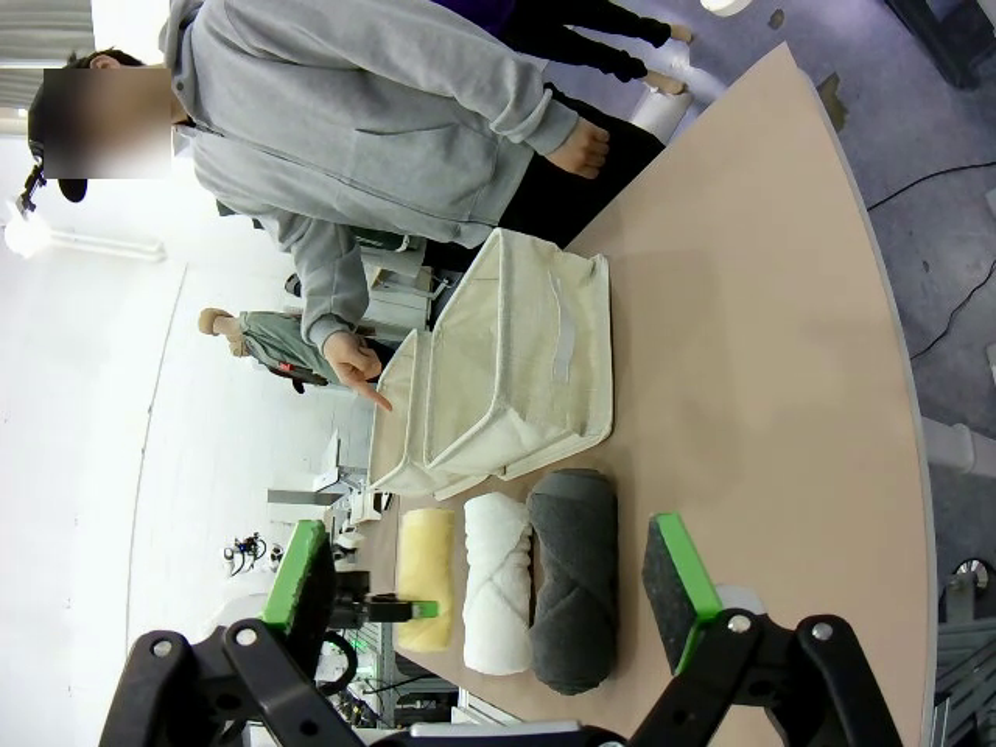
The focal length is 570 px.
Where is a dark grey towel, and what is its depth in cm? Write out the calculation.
Location: (571, 505)
Opposite edges: (544, 583), (617, 581)
Span in the image = √((617 - 544)² + (583 - 581)²) = 73 px
Actual span ≈ 6.8 cm
Depth = focal length × actual span / span in the image = 570 × 6.8 / 73 = 53.1 cm
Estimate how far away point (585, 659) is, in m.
0.457
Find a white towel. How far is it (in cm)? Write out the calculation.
Location: (500, 582)
Opposite edges: (467, 584), (531, 584)
Span in the image = 531 - 467 = 64 px
Actual span ≈ 7.4 cm
Depth = focal length × actual span / span in the image = 570 × 7.4 / 64 = 65.9 cm
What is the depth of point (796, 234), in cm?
37.5
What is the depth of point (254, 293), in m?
6.177
